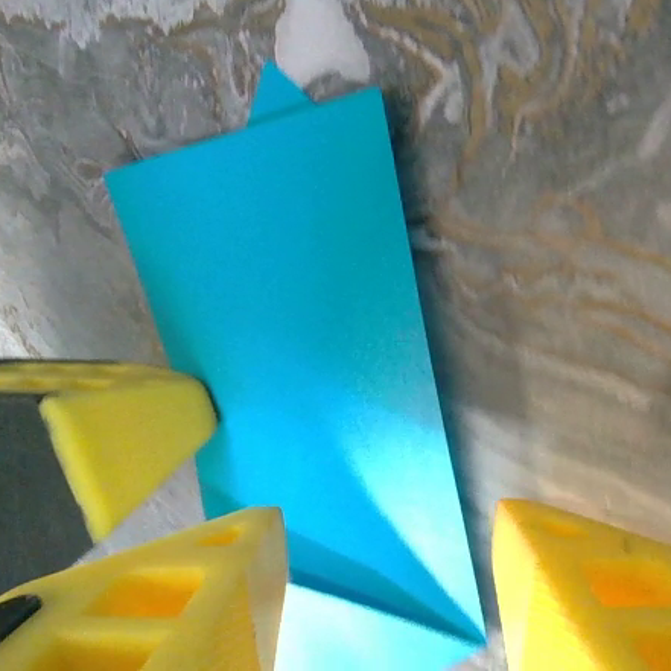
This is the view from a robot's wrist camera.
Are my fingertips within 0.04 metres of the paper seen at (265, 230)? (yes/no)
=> No.
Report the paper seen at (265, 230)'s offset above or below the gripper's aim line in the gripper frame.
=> Up: 0.036 metres.
